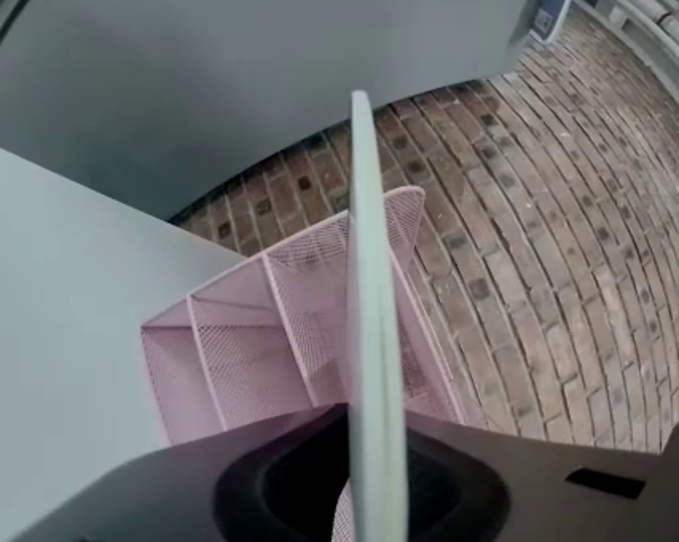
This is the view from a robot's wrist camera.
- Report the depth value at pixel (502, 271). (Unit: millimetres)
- That's 413 millimetres.
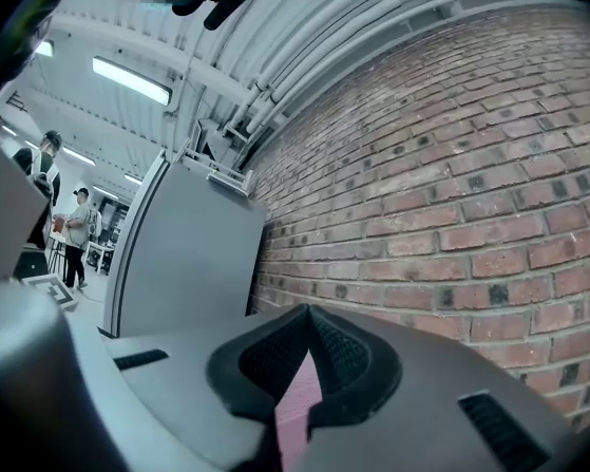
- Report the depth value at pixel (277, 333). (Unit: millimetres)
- That's 76 millimetres.
